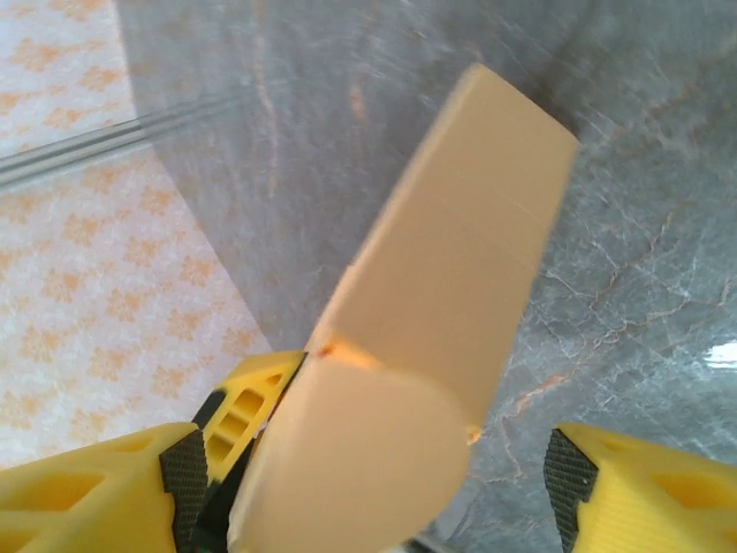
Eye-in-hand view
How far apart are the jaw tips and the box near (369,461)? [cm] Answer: 0.6
